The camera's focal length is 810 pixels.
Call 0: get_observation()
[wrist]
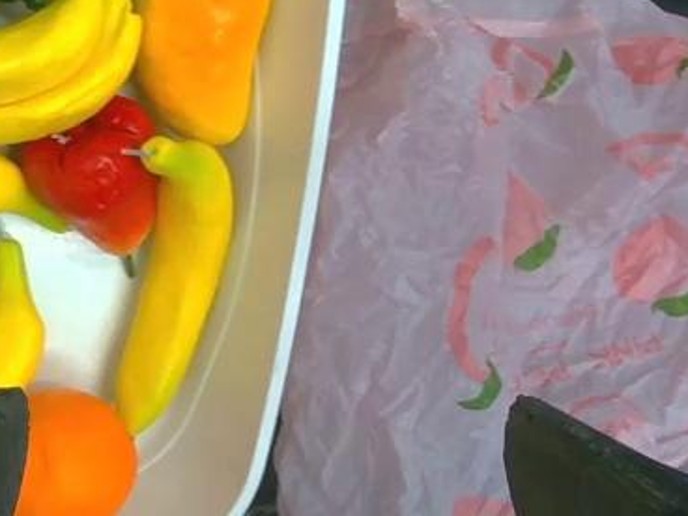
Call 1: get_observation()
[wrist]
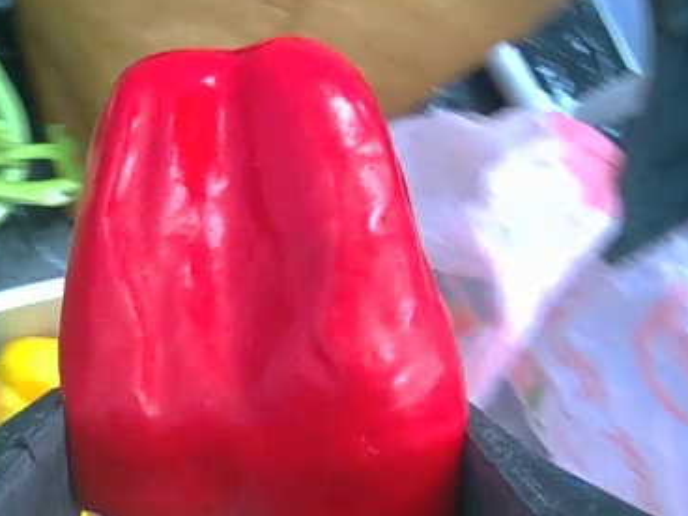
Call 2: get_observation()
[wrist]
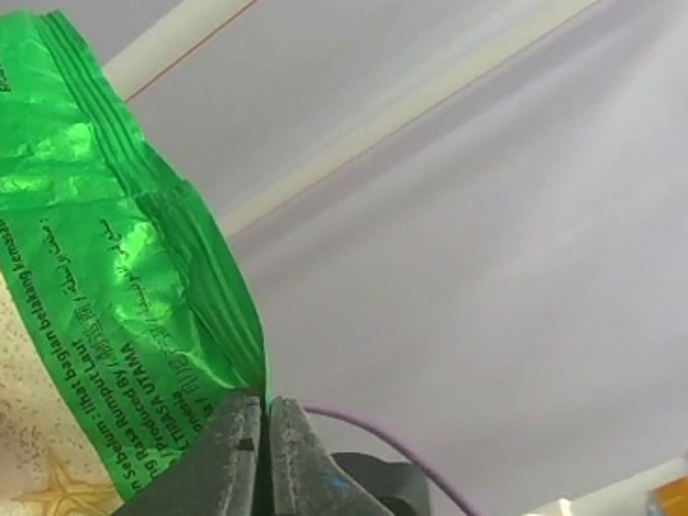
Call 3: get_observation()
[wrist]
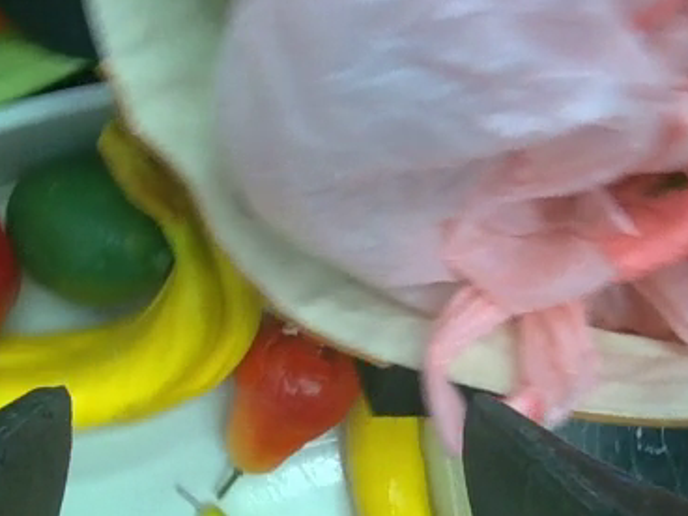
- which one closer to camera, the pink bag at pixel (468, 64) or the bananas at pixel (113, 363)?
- The pink bag
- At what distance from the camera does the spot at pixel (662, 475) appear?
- 44.6 cm
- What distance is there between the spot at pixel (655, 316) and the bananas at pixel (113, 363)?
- 21.5 cm
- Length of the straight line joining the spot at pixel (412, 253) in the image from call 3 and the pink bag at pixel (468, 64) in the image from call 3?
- 7.7 cm
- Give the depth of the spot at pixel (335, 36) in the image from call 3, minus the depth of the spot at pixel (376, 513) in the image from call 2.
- 6.5 cm
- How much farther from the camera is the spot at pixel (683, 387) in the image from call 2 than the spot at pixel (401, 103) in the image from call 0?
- 33.9 cm
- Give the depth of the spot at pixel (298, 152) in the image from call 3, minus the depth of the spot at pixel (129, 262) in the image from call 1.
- 5.3 cm
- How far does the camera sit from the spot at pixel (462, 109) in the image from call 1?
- 66.5 cm
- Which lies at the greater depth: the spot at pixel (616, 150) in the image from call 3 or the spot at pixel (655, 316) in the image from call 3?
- The spot at pixel (655, 316) in the image from call 3
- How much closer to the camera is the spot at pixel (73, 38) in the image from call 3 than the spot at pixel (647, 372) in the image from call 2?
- 49.6 cm
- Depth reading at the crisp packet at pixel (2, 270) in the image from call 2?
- 13.9 cm
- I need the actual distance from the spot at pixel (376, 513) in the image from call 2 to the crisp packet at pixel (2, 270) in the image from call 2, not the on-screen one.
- 8.6 cm
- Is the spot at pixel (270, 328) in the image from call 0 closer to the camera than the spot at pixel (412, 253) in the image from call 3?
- No
